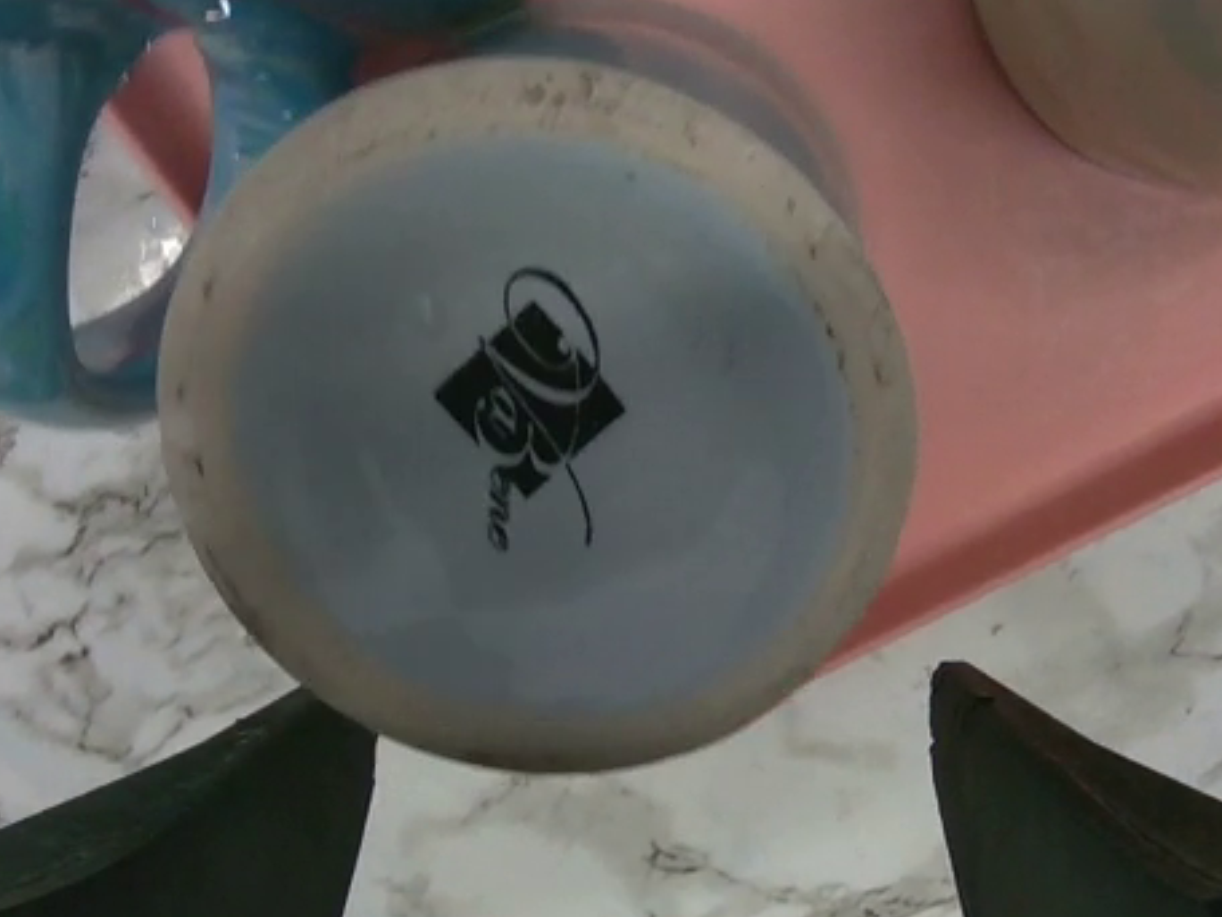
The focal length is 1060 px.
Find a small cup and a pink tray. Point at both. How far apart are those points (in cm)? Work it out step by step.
Small cup: at (539, 435), depth ≈ 9.9 cm
Pink tray: at (1118, 336), depth ≈ 18.5 cm
Gap across the image ≈ 9.4 cm
Depth gap = 18.5 - 9.9 = 8.6 cm
Distance = √(gap across the image² + depth gap²) = √(9.4² + 8.6²) = 12.7 cm
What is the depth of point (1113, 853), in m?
0.09
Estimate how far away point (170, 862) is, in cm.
9.2
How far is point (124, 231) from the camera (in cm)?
17.7
